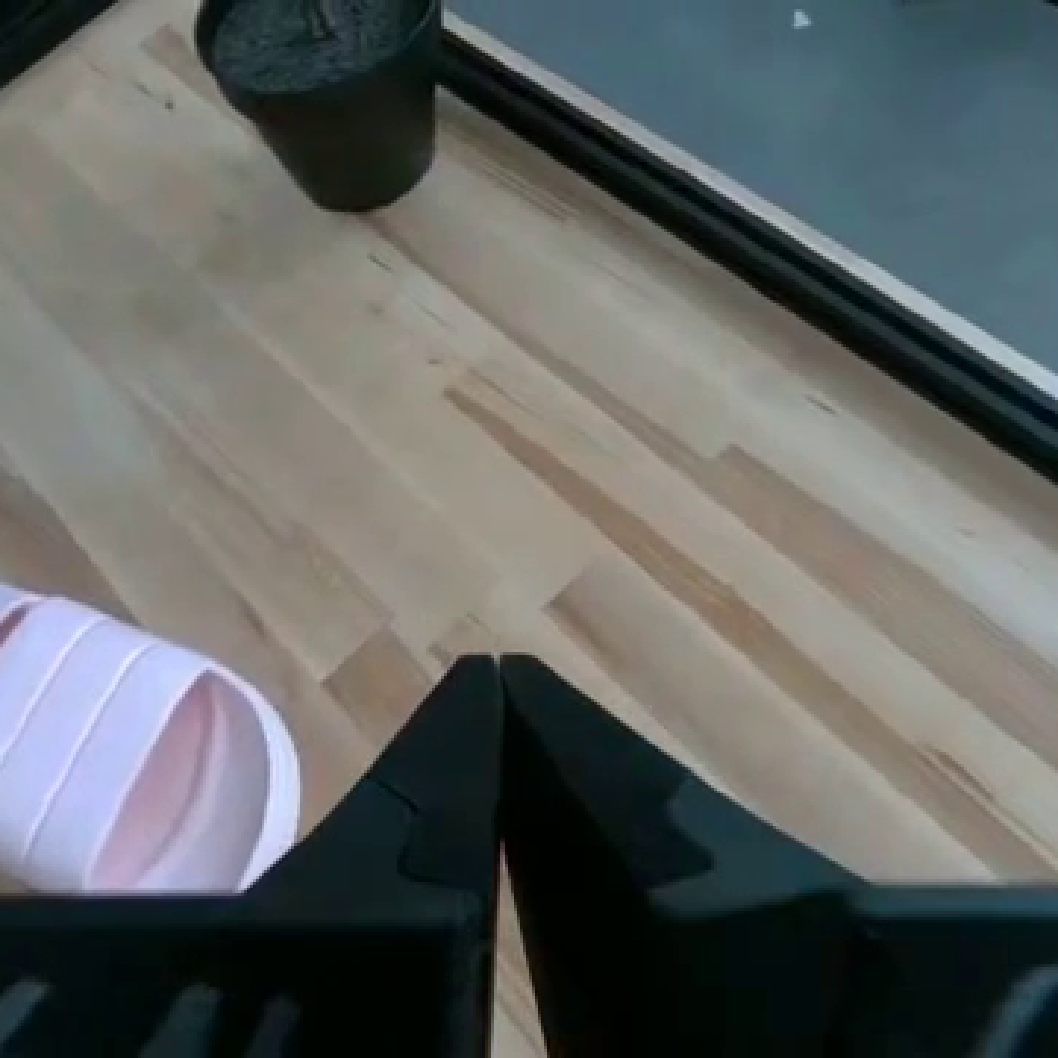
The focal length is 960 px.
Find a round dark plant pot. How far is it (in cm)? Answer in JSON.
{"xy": [321, 63], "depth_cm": 46.6}
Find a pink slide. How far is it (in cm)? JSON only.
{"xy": [80, 750], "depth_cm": 33.3}
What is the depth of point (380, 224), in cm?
53.2
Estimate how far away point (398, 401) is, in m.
0.48
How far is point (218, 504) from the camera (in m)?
0.47
